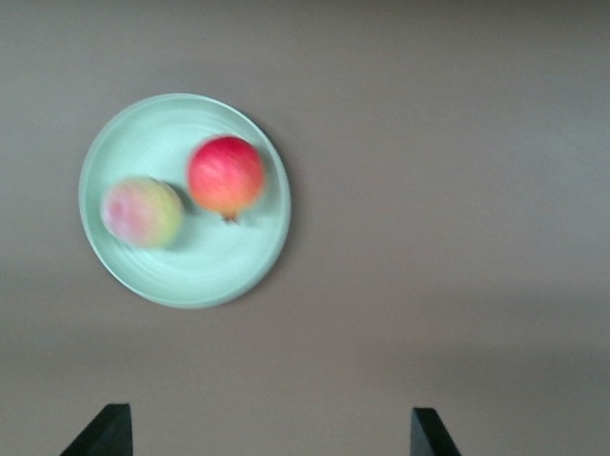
[request] Need depth of point column 301, row 140 from the camera.
[reply] 52.2cm
[request] At which pixel can you see the red pomegranate, and how far away, in cm?
[reply] column 225, row 175, 45.8cm
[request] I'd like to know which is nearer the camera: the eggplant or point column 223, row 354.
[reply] There isn't an eggplant in this view.
[request] Locate the pale green plate with one point.
[reply] column 200, row 261
[request] Calculate the distance from point column 581, row 141 to point column 600, row 224.
[reply] 9.1cm
[request] Quick one: depth of the pinkish peach?
[reply] 48.3cm
